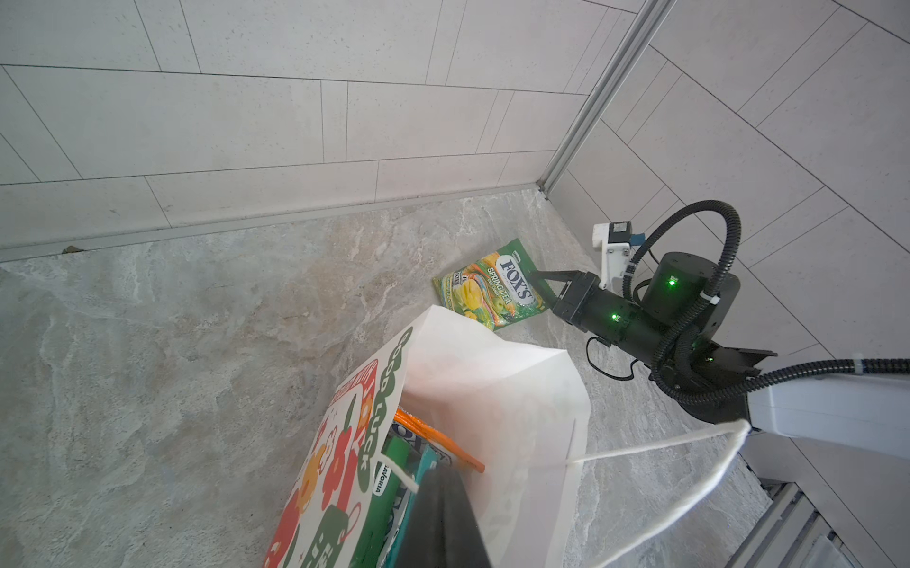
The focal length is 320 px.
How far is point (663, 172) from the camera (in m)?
0.610
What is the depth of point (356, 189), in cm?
59.6
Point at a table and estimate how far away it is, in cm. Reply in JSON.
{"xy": [197, 368], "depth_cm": 38.9}
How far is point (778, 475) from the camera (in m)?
0.553
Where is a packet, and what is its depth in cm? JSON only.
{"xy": [491, 289], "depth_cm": 52.6}
